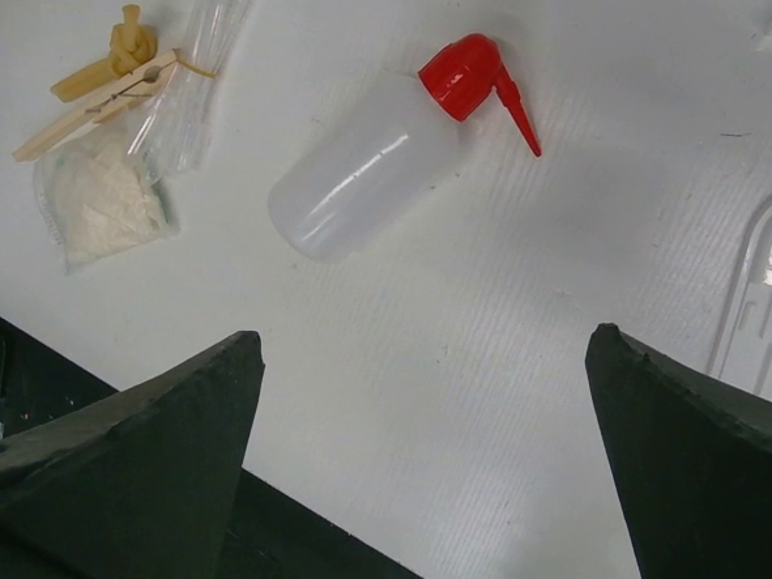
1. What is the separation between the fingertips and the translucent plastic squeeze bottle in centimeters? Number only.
16.0
